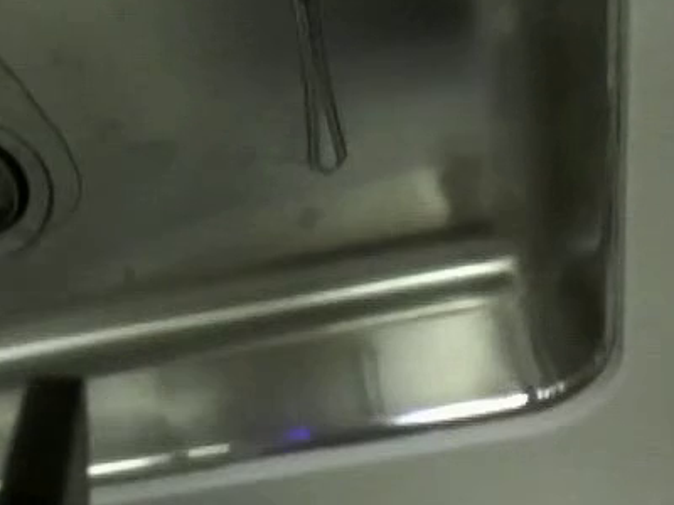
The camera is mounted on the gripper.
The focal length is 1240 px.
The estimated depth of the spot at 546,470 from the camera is 740 millimetres.
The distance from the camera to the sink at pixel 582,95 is 631 millimetres.
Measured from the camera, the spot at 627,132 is 595 millimetres away.
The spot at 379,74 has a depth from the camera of 707 millimetres.
